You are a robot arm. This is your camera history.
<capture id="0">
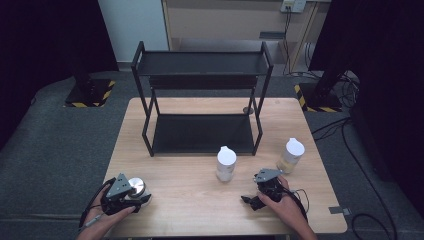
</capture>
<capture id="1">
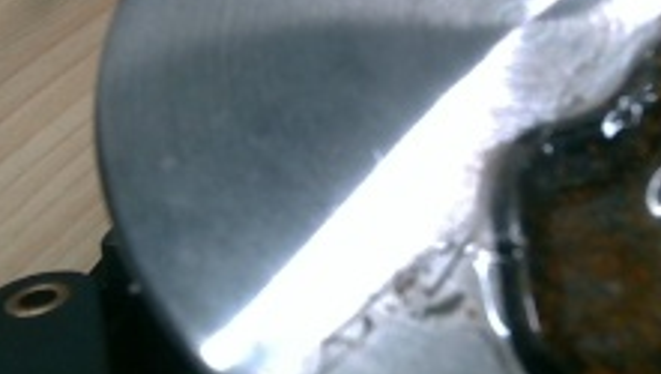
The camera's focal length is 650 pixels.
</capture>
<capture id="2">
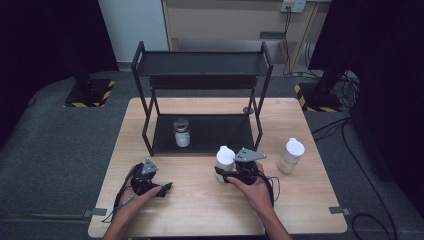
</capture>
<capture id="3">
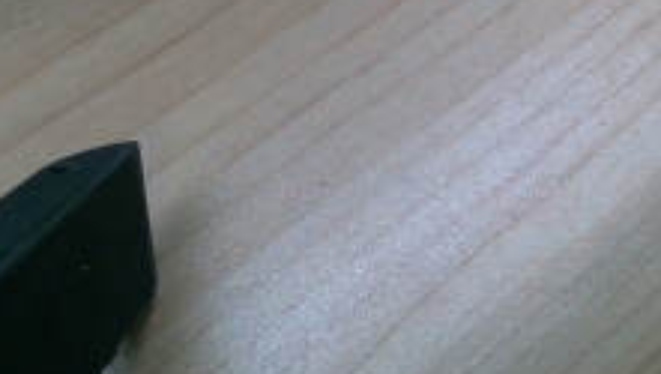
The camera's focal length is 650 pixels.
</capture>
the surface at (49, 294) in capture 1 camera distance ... 85 mm
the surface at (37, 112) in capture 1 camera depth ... 198 mm
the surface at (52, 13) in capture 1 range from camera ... 219 mm
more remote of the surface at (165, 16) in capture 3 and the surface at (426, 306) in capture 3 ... The surface at (165, 16) in capture 3
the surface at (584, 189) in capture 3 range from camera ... 124 mm
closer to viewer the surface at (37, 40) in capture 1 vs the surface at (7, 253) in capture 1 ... The surface at (7, 253) in capture 1
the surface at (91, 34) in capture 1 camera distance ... 212 mm
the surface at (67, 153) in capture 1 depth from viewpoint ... 189 mm
